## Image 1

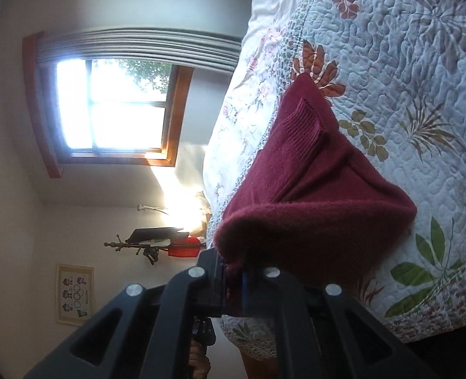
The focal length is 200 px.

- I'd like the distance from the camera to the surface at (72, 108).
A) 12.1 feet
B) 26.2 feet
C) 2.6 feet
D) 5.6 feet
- D)
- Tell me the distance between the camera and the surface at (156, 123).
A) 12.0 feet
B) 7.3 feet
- B)
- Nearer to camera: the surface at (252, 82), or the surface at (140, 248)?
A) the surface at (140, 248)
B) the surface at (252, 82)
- B)
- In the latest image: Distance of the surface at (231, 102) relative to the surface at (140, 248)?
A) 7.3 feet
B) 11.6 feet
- A)
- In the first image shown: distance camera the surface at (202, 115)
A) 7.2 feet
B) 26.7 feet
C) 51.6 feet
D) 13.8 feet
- A)
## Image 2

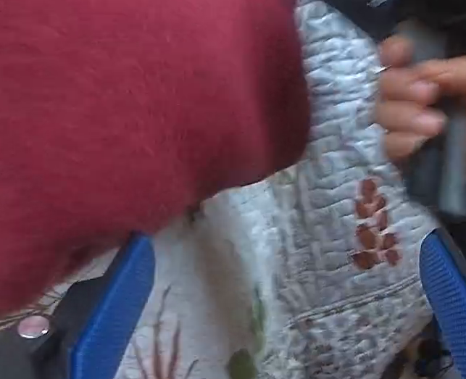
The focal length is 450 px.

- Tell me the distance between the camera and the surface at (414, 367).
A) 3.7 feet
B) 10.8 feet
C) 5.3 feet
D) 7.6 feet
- A)
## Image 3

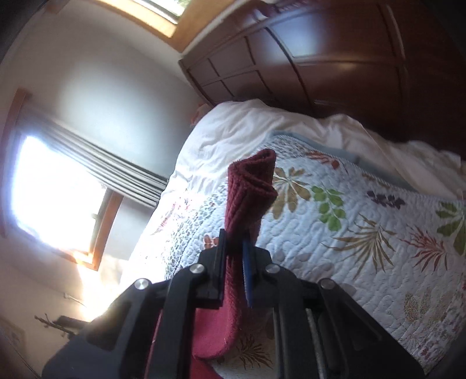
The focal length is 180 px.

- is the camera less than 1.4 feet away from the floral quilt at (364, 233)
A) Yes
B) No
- A)
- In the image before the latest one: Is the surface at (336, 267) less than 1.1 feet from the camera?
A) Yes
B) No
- B)
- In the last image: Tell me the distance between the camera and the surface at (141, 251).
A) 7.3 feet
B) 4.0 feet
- B)
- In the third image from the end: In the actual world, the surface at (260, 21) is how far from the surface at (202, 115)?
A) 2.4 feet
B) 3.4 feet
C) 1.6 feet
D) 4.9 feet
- D)
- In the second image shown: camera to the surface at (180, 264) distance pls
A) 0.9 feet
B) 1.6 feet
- A)
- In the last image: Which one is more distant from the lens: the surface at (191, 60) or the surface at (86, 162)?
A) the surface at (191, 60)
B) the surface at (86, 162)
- B)
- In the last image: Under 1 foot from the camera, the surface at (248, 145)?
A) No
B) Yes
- A)
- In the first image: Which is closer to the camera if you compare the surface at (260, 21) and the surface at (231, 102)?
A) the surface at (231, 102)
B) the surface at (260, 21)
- B)
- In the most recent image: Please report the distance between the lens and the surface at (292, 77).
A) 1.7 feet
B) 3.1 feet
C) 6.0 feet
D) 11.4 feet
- A)
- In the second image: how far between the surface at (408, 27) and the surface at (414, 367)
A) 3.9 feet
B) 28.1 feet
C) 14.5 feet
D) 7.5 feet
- A)
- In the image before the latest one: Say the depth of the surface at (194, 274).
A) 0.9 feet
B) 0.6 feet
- A)
